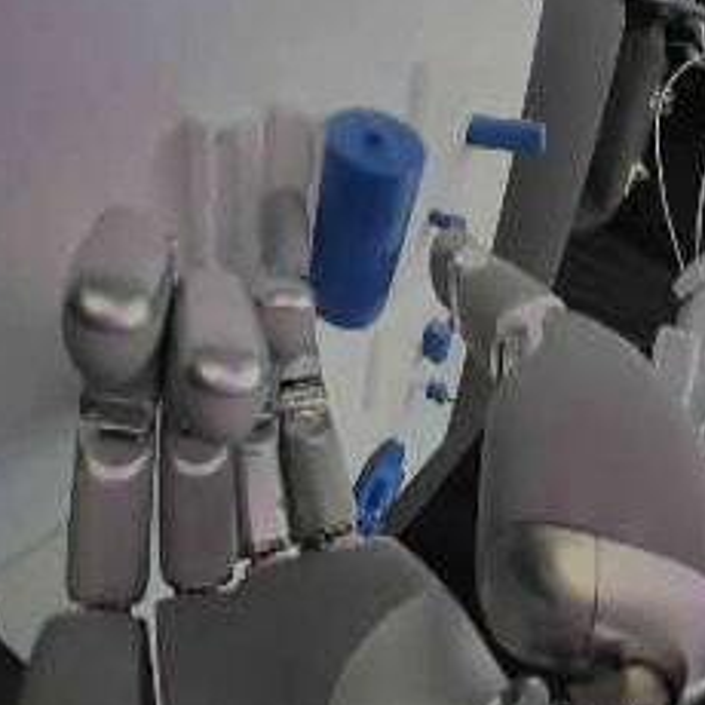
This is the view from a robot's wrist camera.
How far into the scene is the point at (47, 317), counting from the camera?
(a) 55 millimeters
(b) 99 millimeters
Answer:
(b) 99 millimeters
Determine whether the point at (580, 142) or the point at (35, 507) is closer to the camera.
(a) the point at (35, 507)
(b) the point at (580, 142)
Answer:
(a) the point at (35, 507)
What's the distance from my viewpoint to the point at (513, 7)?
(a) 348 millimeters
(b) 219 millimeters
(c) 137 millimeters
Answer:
(b) 219 millimeters
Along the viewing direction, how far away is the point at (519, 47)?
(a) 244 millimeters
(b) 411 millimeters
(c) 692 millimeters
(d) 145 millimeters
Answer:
(a) 244 millimeters
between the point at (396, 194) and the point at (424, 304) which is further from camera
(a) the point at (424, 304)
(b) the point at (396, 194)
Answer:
(a) the point at (424, 304)
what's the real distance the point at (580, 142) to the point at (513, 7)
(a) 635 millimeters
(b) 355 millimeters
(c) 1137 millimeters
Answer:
(b) 355 millimeters
